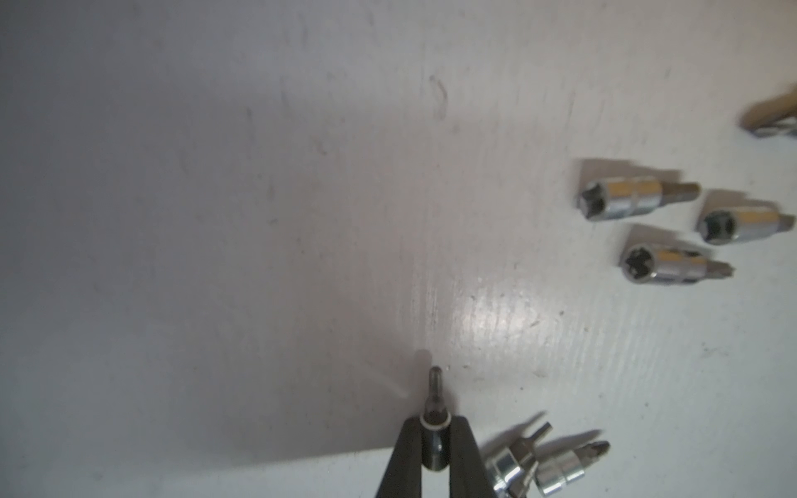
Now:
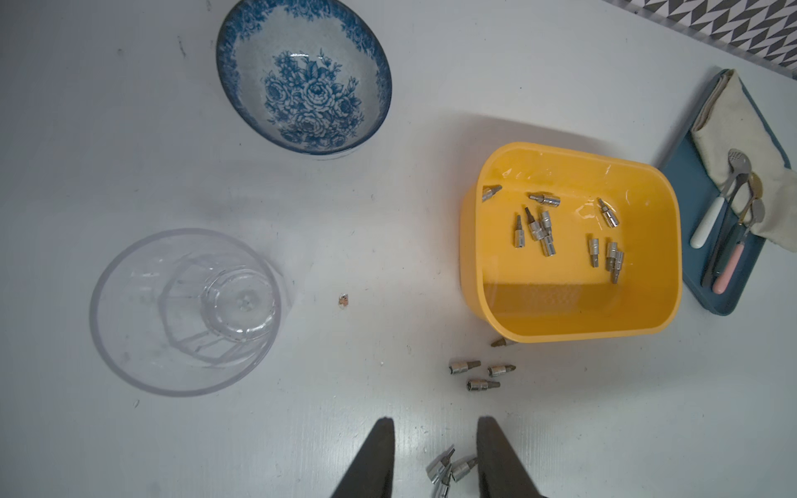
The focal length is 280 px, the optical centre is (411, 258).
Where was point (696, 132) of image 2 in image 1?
out of view
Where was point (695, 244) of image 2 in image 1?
out of view
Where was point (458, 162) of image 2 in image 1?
out of view
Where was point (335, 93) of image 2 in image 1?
out of view
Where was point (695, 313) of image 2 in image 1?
out of view
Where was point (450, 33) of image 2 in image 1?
out of view
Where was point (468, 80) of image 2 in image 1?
out of view
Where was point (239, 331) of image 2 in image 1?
out of view
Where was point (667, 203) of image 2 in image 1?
out of view
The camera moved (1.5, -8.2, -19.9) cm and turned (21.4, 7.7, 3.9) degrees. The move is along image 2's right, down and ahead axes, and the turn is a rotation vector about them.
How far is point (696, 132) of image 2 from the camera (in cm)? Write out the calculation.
Match in image 1: out of view, so can't triangulate
Depth by eye ≈ 39.3 cm
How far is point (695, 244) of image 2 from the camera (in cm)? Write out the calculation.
Match in image 1: out of view, so can't triangulate
Depth by eye ≈ 39.4 cm
